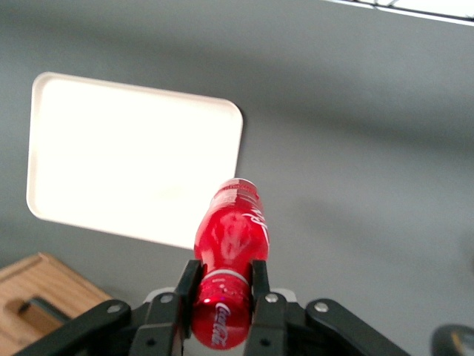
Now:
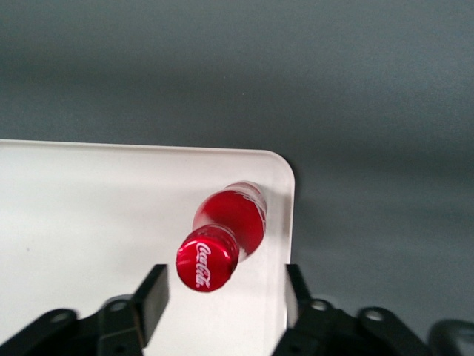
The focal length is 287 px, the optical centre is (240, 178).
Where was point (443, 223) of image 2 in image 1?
[331, 160]
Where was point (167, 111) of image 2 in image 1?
[167, 67]
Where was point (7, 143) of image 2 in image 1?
[59, 75]
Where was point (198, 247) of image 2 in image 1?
moved
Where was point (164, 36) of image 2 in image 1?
[171, 16]
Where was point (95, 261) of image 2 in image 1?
[112, 160]
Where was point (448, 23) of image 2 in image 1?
[351, 33]
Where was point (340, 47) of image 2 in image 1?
[283, 39]
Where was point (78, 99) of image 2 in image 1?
[110, 52]
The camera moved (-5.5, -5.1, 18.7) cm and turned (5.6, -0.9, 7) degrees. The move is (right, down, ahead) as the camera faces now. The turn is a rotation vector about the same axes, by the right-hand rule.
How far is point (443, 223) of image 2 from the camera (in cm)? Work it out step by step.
Same point in image 1: (331, 160)
Lens distortion: small
With the camera's turn undone = (331, 160) rotated by (-5.6, 0.9, -7) degrees = (335, 177)
Parallax in x = 335 − 443 = -108 px
Pixels from centre = 335 − 240 = 95 px
Depth = (focal length × move right − pixels from centre × move ahead) ÷ parallax = (287 × (-5.5) − 95 × 18.7) ÷ (-108) = (-1578.5 − 1776.5) ÷ (-108) = -3355 ÷ (-108) = 31.1 cm
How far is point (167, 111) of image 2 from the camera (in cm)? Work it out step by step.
Same point in image 1: (167, 67)
Lens distortion: small
With the camera's turn undone = (167, 67) rotated by (-5.6, 0.9, -7) degrees = (163, 107)
Parallax in x = 163 − 167 = -4 px, too small to triangulate
Estimated depth ≈ 32.0 cm
